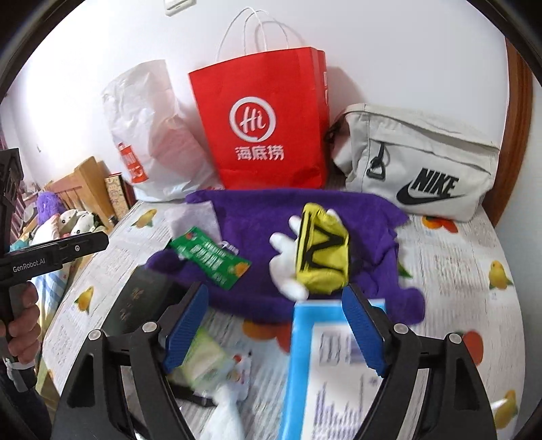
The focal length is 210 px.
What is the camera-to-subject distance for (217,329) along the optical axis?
234 mm

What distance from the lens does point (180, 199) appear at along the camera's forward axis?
0.46m

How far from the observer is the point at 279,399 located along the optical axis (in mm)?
166

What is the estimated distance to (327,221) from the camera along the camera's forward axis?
0.26 meters

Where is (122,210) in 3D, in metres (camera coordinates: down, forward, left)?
(-0.090, 0.749, 0.684)

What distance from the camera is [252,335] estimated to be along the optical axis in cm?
22.6

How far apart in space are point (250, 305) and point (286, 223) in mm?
165

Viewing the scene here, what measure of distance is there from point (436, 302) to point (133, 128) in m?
0.59

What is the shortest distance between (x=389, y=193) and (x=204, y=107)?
371 millimetres

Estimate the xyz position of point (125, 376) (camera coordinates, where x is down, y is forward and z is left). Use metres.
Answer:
(0.203, 0.177, 0.208)

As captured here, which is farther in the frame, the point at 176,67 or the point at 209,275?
the point at 176,67

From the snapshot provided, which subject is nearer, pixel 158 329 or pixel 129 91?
pixel 158 329

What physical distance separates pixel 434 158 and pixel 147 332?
396 mm

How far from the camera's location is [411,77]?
268 millimetres

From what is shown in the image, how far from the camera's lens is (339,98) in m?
0.36

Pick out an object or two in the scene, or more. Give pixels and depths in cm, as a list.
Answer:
- purple towel [271,223]: 35.2 cm
- blue-edged box [325,366]: 14.1 cm
- yellow pouch [322,257]: 24.7 cm
- white glove [288,261]: 26.9 cm
- grey NIKE pouch [417,162]: 26.7 cm

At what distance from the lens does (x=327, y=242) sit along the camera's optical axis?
10.09 inches

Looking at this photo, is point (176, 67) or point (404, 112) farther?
point (176, 67)
